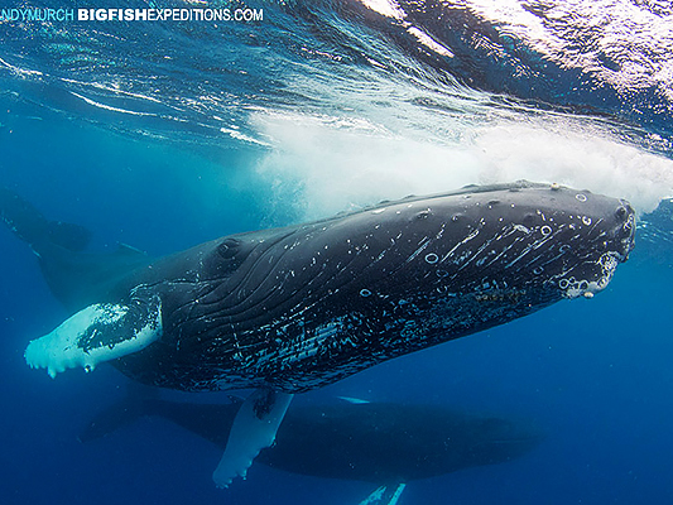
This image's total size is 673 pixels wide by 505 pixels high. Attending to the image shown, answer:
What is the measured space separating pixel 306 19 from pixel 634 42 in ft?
19.4

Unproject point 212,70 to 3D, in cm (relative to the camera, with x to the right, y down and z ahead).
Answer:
(-411, -608, 1409)

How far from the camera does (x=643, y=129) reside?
11.1 meters

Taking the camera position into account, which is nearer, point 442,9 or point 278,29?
point 442,9

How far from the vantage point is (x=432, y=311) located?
9.71ft

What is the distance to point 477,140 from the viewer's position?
675 inches

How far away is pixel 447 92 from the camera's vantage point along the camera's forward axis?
1160cm

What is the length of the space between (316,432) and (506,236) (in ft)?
34.4

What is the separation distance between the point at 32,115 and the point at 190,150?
1313 centimetres

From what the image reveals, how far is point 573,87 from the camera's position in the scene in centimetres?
924

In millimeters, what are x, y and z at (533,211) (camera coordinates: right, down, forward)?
(1214, -252, 2533)

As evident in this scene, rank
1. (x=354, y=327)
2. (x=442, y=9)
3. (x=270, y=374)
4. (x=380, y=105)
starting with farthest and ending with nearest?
(x=380, y=105)
(x=442, y=9)
(x=270, y=374)
(x=354, y=327)

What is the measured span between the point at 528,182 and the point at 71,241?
1679 centimetres

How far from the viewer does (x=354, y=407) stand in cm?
1308

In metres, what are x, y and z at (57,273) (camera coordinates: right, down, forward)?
(-7.40, 0.55, 11.39)

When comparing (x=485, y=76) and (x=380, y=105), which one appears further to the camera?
(x=380, y=105)

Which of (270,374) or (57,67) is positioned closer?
(270,374)

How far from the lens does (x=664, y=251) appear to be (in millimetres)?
33432

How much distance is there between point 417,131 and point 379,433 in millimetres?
12334

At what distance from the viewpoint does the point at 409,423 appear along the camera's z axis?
1285cm

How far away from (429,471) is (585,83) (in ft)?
37.3

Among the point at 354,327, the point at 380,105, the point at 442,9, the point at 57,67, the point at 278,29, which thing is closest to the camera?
the point at 354,327

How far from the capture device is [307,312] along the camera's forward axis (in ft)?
11.5
